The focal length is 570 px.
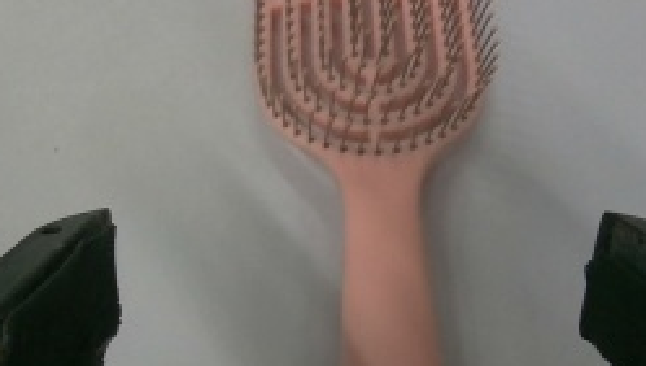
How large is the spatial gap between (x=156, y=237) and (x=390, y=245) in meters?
0.07

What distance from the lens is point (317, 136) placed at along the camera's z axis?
0.16m

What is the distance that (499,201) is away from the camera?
170mm

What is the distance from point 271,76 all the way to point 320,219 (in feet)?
0.15

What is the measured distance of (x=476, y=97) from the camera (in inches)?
6.80

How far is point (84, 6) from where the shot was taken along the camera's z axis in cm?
19.2

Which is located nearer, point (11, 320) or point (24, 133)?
point (11, 320)

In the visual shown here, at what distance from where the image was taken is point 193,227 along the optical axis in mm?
169

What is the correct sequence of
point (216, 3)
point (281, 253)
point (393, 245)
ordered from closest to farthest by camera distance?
point (393, 245) < point (281, 253) < point (216, 3)

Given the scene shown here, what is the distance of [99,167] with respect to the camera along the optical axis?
0.17 metres

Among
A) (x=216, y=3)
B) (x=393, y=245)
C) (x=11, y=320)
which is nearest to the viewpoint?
(x=11, y=320)

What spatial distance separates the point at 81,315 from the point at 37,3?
15.5cm

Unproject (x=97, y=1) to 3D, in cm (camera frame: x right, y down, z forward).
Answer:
(-7.8, -6.2, 19.2)

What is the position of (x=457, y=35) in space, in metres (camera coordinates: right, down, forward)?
(0.042, -0.046, 0.181)

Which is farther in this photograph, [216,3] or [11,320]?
[216,3]

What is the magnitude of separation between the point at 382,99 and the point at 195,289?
0.08 m

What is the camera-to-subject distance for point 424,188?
0.17 meters

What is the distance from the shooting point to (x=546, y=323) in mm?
160

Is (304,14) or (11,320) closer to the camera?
(11,320)

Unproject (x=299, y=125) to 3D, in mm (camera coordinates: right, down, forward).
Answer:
(-7, -16, 165)

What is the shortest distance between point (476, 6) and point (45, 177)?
149 mm

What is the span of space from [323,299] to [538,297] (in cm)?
6.1

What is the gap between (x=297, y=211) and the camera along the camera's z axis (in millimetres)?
170
